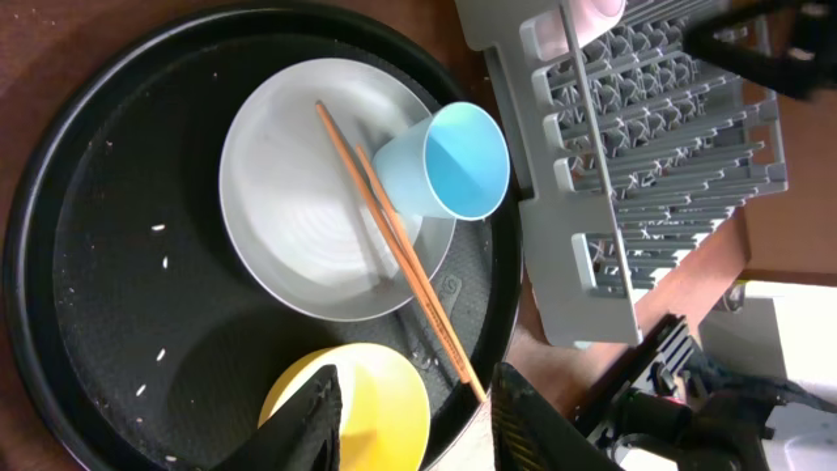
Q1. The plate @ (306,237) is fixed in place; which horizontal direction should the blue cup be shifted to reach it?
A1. Left.

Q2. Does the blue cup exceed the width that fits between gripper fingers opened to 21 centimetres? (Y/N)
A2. N.

